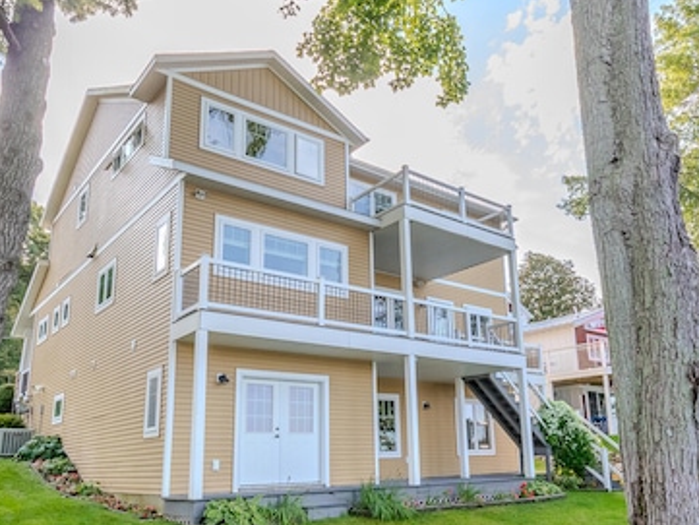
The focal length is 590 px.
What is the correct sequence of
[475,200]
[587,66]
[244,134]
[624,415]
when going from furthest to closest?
[475,200] → [244,134] → [587,66] → [624,415]

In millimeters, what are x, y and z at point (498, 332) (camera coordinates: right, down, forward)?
(4134, 1951, 15813)

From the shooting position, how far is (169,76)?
39.7ft

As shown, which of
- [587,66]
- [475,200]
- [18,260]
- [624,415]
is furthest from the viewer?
[475,200]

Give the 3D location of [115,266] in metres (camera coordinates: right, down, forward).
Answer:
(-5.26, 0.15, 13.78)

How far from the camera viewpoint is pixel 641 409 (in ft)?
10.8

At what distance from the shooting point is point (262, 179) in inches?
496

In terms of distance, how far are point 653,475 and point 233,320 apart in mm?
7592

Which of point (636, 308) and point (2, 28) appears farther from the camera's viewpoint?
point (2, 28)

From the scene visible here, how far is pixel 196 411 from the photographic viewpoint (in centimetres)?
938

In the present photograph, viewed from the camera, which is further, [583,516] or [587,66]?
[583,516]

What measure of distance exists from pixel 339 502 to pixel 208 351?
11.6 ft

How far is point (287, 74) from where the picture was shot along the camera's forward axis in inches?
537

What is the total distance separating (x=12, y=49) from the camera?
9676 mm

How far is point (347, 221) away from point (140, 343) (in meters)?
4.99

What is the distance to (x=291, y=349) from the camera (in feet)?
36.6

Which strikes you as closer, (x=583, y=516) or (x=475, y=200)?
(x=583, y=516)

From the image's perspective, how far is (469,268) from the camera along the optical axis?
51.9 feet

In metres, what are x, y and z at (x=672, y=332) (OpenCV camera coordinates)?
(1.92, 0.42, 3.32)

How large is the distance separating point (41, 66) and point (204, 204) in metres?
3.31

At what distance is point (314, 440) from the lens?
11.2 meters

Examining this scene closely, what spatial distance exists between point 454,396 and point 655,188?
40.6ft

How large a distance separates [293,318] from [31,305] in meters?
14.7
